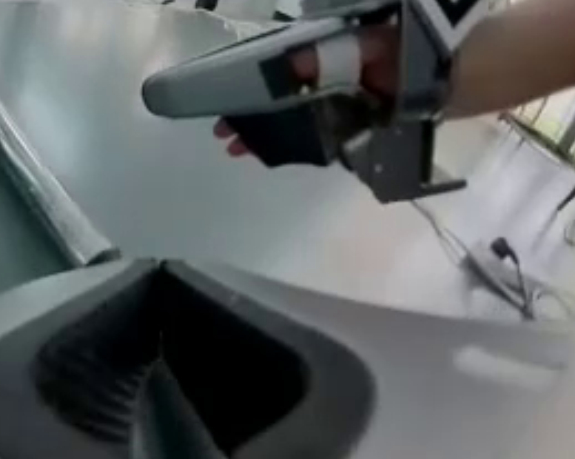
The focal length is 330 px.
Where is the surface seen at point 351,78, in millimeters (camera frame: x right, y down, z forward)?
(34, -67, 154)

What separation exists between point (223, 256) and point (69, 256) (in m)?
0.14

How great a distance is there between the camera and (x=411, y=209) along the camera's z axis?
0.59 metres

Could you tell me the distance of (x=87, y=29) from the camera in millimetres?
495

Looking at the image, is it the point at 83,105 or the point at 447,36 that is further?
the point at 83,105

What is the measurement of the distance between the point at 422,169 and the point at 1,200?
0.979 ft

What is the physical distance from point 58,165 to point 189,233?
14.3 cm

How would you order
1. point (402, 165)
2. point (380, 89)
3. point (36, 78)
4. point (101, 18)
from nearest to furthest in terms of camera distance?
point (380, 89)
point (402, 165)
point (36, 78)
point (101, 18)

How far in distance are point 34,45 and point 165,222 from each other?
1.275ft

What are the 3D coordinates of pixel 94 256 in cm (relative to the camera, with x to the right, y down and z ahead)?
(-12.9, 2.7, 21.6)

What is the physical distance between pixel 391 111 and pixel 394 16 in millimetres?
45

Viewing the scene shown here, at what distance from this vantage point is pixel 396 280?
16.90 inches

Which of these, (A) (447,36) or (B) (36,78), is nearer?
(A) (447,36)

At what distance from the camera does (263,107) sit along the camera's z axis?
0.477ft

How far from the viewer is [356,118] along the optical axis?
0.663 ft

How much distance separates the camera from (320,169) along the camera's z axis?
1.771 feet

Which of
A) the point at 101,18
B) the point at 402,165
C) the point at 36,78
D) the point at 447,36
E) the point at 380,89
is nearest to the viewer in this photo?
the point at 447,36

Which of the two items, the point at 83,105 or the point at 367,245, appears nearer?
the point at 83,105

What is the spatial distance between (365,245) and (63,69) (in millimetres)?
477

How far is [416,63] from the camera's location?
0.14 m

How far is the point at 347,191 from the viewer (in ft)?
1.74

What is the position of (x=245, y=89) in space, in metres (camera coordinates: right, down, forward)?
(-0.016, -0.059, 0.138)

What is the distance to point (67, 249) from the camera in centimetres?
21.5
